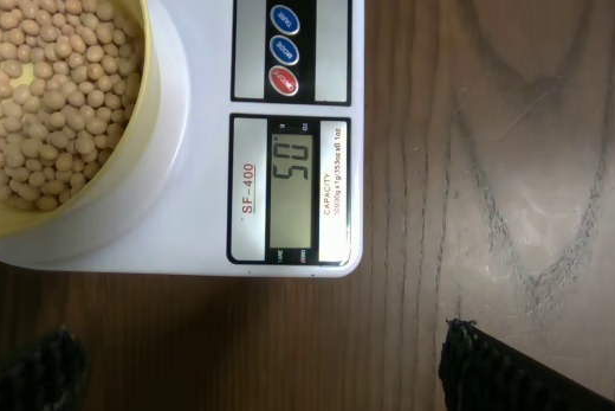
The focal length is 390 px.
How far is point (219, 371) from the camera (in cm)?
19.0
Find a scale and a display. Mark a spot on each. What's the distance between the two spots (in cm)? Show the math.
Scale: pixel (235, 203), depth ≈ 17.4 cm
Display: pixel (291, 146), depth ≈ 17.6 cm
Gap in the image plane ≈ 3.6 cm
Depth gap = 17.6 - 17.4 = 0.2 cm
Total distance = sqrt(gap in the image plane^2 + depth gap^2) = sqrt(3.6^2 + 0.2^2) = 3.6 cm
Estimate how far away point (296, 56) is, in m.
0.18
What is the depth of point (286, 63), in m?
0.18
